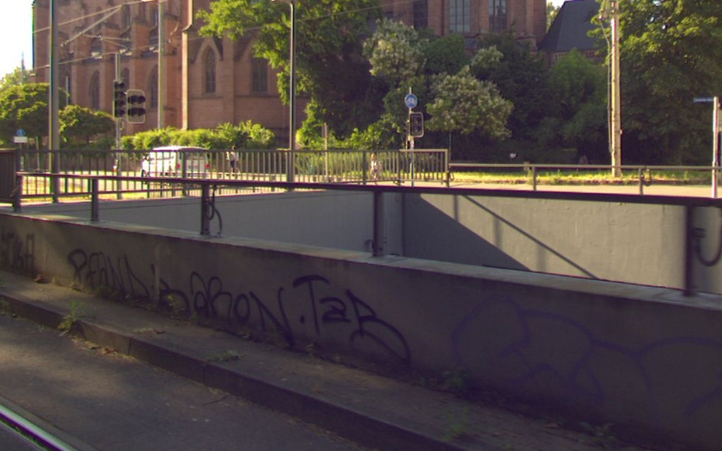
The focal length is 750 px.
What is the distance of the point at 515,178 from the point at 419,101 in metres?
7.34

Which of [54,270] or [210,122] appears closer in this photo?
[54,270]

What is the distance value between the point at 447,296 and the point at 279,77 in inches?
1614

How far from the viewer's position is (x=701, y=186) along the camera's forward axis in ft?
150

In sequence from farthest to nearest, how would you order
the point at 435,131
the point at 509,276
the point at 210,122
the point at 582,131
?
1. the point at 210,122
2. the point at 582,131
3. the point at 435,131
4. the point at 509,276

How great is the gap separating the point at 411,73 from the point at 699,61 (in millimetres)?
16445

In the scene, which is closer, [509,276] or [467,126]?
[509,276]

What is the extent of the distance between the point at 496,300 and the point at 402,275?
2.33 metres

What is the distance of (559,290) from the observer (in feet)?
41.2

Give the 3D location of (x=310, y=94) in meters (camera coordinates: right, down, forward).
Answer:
(-3.46, -8.78, 51.48)

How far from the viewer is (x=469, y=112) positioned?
137 ft

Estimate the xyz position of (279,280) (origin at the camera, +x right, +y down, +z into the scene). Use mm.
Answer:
(-1356, 894, 13115)

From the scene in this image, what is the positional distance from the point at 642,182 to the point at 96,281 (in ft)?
142

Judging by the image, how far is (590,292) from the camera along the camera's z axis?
1214 centimetres

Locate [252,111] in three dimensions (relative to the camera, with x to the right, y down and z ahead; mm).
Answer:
(-8835, -9177, 62166)

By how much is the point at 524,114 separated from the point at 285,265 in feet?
133

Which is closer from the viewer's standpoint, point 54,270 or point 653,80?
point 54,270

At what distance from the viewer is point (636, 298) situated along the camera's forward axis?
11.5m

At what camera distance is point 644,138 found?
3959cm

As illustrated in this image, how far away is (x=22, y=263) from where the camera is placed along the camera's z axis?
8178 mm

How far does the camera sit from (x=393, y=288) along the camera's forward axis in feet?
49.6

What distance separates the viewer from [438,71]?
44091 millimetres

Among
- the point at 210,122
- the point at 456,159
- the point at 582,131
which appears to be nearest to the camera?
the point at 456,159
